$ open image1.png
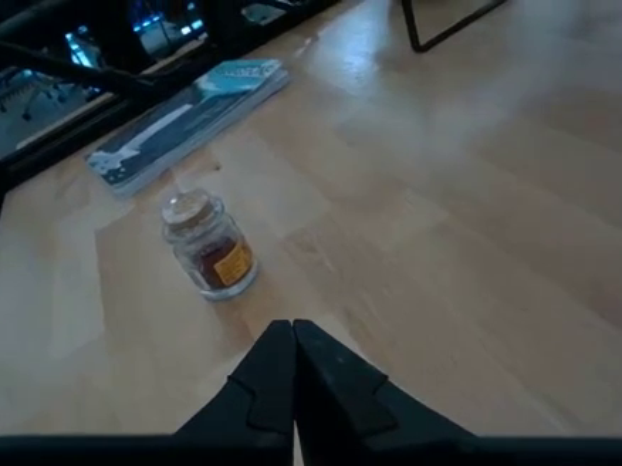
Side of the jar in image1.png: left.
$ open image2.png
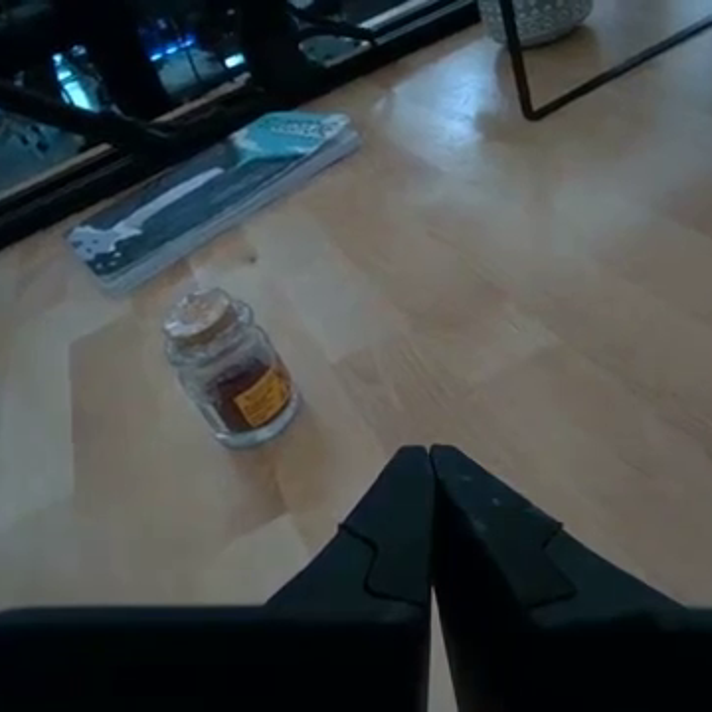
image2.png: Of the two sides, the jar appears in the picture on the left.
